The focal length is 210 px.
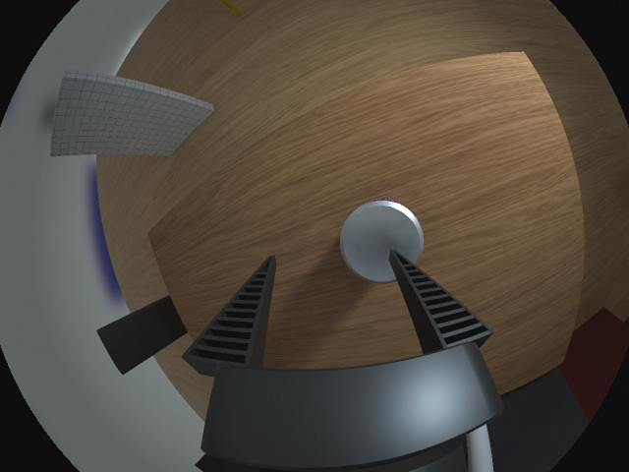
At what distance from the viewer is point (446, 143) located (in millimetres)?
215

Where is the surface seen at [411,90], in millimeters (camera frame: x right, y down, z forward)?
(133, -199, 214)

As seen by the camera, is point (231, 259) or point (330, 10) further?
point (330, 10)

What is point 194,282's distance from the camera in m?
0.44

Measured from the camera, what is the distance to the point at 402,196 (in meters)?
0.25

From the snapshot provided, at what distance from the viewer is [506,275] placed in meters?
0.21

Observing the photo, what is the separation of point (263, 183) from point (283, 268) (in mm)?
143

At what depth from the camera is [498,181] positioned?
0.20m

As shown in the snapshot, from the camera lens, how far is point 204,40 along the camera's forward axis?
1.03 m

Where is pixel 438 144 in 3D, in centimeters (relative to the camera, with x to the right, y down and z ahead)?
(16.3, -12.1, 22.0)

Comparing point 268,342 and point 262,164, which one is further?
point 268,342

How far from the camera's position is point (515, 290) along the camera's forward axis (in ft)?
0.68

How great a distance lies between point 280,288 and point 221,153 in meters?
1.14

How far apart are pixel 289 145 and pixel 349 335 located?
0.32 meters

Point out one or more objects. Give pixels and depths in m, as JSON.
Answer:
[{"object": "can", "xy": [378, 237], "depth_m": 0.166}]

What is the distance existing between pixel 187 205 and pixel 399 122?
434 mm

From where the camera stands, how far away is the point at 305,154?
0.28 meters

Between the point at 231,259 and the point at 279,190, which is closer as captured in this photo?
the point at 279,190
